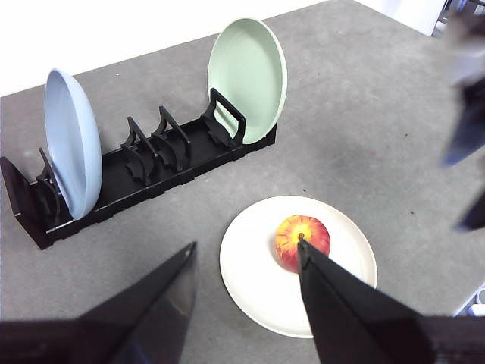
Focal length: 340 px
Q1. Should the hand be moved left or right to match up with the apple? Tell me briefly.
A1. Relative to the gripper, the apple is on the right.

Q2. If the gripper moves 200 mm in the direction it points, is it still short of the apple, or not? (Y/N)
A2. Y.

